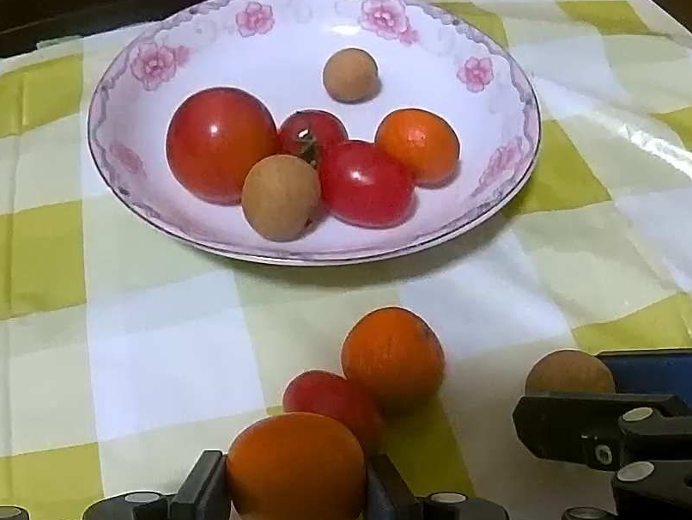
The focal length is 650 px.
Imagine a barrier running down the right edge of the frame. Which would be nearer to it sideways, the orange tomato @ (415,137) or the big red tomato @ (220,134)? the orange tomato
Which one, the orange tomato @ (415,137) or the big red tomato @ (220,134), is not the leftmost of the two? the orange tomato
